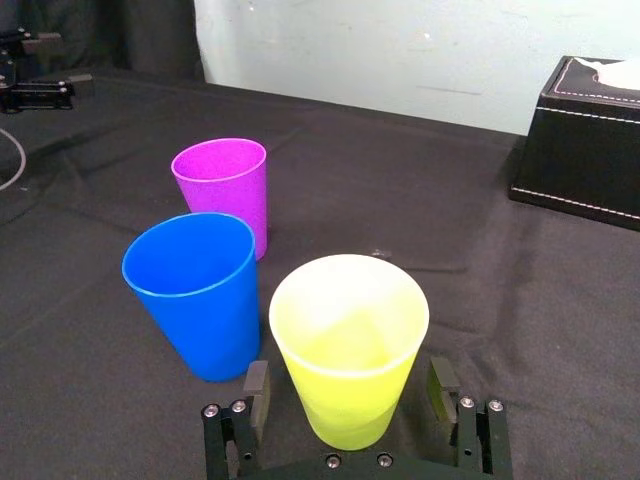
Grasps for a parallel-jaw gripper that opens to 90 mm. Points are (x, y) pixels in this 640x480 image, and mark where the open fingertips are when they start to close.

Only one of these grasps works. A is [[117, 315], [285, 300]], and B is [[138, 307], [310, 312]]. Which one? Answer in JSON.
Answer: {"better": "A", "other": "blocked"}

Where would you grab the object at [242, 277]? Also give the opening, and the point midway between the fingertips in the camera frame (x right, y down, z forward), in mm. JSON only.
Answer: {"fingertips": [[120, 319], [279, 265]], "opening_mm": 85, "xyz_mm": [-63, 24, 209]}

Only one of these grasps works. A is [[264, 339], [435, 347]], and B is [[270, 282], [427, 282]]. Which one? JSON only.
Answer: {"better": "A", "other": "slips"}

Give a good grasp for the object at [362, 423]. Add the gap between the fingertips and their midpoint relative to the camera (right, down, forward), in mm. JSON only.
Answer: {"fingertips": [[255, 349], [443, 351]], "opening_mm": 84, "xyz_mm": [11, 47, 175]}

